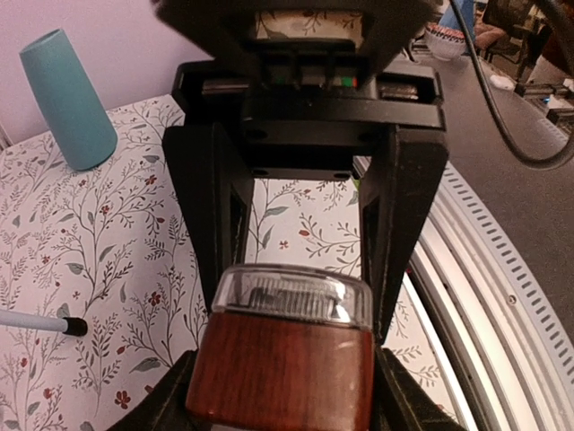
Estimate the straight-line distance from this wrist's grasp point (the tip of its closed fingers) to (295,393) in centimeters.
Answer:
4.4

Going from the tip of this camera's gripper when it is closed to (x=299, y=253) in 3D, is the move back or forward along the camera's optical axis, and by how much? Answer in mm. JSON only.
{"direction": "forward", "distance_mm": 212}

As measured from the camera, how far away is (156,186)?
0.38 metres

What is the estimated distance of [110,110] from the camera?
21.47 inches

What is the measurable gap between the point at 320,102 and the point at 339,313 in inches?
2.60

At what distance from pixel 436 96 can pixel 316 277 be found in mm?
78

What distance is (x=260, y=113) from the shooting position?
0.319 feet

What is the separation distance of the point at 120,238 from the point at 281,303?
327 millimetres

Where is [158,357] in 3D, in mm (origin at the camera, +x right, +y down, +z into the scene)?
(-113, 131, 238)

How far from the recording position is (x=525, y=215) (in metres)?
0.32

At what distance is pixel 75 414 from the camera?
0.20 metres

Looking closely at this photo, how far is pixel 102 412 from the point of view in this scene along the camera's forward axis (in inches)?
7.86

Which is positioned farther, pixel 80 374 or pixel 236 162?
pixel 80 374

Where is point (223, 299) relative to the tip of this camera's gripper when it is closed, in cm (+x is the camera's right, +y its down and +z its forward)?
(-1.4, -3.1, -2.5)

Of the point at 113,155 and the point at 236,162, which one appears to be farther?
the point at 113,155

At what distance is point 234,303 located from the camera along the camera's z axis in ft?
0.22

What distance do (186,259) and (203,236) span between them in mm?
222

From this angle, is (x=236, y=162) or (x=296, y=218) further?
(x=296, y=218)

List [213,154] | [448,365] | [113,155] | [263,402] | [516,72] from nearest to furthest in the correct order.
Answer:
[263,402] → [213,154] → [448,365] → [113,155] → [516,72]

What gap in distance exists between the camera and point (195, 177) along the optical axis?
0.10m

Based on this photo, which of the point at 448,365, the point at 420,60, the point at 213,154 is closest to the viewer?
the point at 213,154

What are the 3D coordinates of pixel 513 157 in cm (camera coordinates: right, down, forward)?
(36.9, -8.7, 39.2)

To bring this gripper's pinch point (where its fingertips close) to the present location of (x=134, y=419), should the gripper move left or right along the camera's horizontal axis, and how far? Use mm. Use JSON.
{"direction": "left", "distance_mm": 34}

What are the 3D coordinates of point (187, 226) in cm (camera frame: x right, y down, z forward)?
(-3.3, 0.5, 10.2)

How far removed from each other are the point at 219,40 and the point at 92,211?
399 mm

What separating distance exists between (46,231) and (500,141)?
720mm

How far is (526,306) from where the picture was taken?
239 mm
